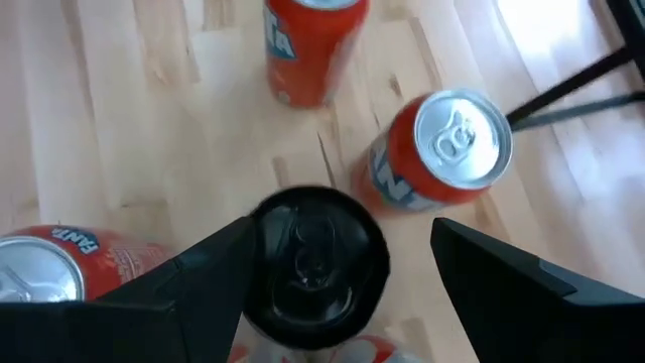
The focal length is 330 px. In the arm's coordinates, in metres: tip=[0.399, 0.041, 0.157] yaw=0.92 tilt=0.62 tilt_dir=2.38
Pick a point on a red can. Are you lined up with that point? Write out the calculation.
Red can: pixel (312, 26)
Where the gripper would land if it went straight down: (349, 236)
Error right in the image ≈ -0.012 m
Error up in the image ≈ 0.119 m
Image right, in the arm's axes = (cos(yaw), sin(yaw)) = (cos(0.92), sin(0.92)) = (0.606, 0.796)
Image up, in the arm's axes = (-sin(yaw), cos(yaw)) = (-0.796, 0.606)
Move = error right * image right + error up * image up = -0.012 * (0.606, 0.796) + 0.119 * (-0.796, 0.606) = (-0.102, 0.063) m
New position = tip + move = (0.399, 0.041) + (-0.102, 0.063) = (0.297, 0.104) m
Distance to move = sqrt((-0.102)^2 + 0.063^2) = 0.120 m
Lined up (within 0.02 m)? 0.120 >= 0.02, so no
